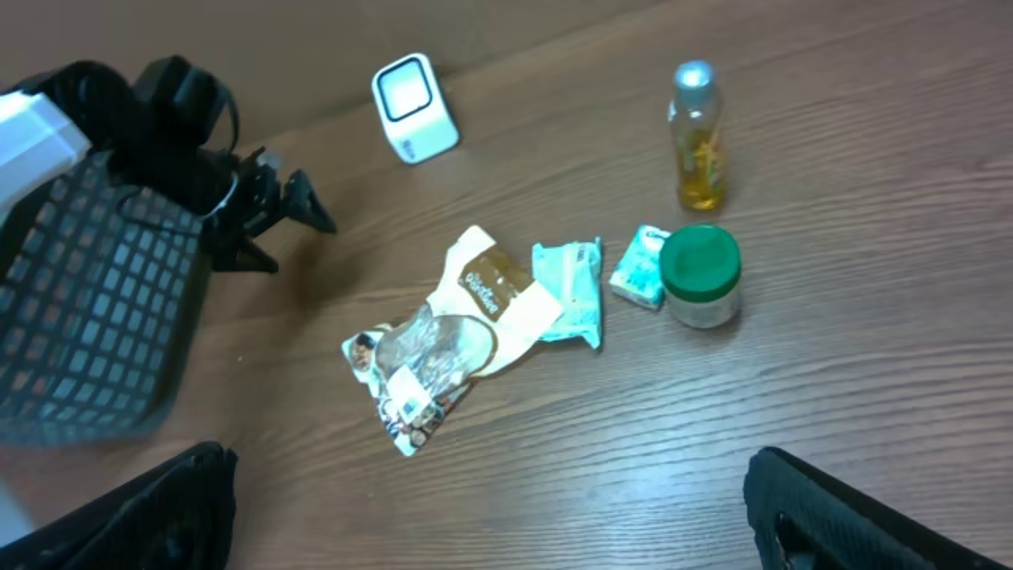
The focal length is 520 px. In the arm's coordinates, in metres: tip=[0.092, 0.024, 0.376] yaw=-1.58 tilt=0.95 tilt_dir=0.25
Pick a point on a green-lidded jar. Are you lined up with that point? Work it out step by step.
Green-lidded jar: pixel (701, 258)
Going straight down, the gripper lands at: (664, 533)
Offset right in the picture ≈ 0.063 m
Offset up in the picture ≈ 0.204 m
Picture right, in the arm's axes = (cos(yaw), sin(yaw)) = (cos(-1.58), sin(-1.58)) = (-0.009, -1.000)
Picture up, in the arm's axes = (-sin(yaw), cos(yaw)) = (1.000, -0.009)
Move = offset right × picture right + offset up × picture up = 0.063 × (-0.009, -1.000) + 0.204 × (1.000, -0.009) = (0.203, -0.065) m
Target = tip + move = (0.092, 0.024) + (0.203, -0.065) = (0.295, -0.041) m
Distance to move = √(0.203² + (-0.065)²) = 0.213 m
Lined up (within 0.02 m)? 0.213 ≥ 0.02, so no
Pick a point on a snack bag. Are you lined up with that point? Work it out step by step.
Snack bag: pixel (491, 309)
Going straight down, the gripper lands at: (664, 533)
Offset right in the picture ≈ -0.144 m
Offset up in the picture ≈ 0.211 m
Picture right, in the arm's axes = (cos(yaw), sin(yaw)) = (cos(-1.58), sin(-1.58)) = (-0.009, -1.000)
Picture up, in the arm's axes = (-sin(yaw), cos(yaw)) = (1.000, -0.009)
Move = offset right × picture right + offset up × picture up = -0.144 × (-0.009, -1.000) + 0.211 × (1.000, -0.009) = (0.212, 0.142) m
Target = tip + move = (0.092, 0.024) + (0.212, 0.142) = (0.304, 0.166) m
Distance to move = √(0.212² + 0.142²) = 0.255 m
Lined up (within 0.02 m)? 0.255 ≥ 0.02, so no
